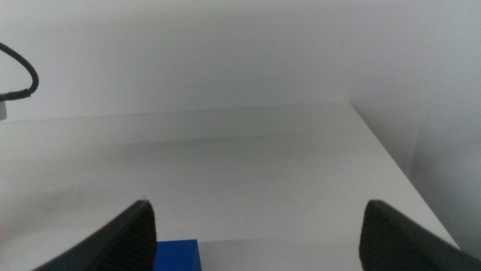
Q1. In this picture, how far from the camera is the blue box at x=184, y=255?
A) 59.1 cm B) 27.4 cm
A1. B

